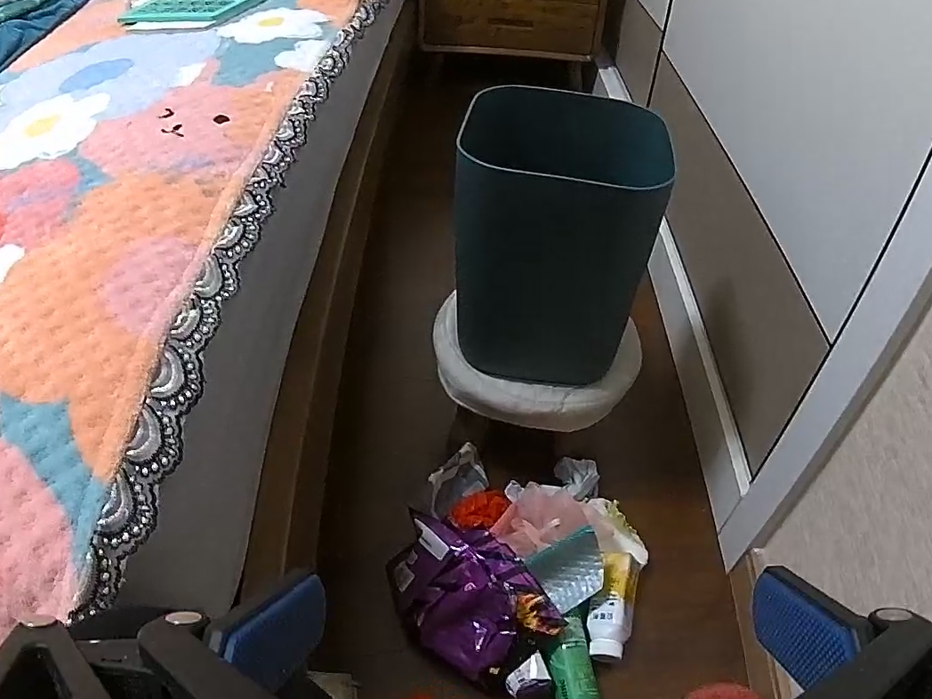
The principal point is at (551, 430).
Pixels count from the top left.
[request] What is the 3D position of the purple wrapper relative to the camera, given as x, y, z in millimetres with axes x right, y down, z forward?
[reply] (-98, 177, 698)
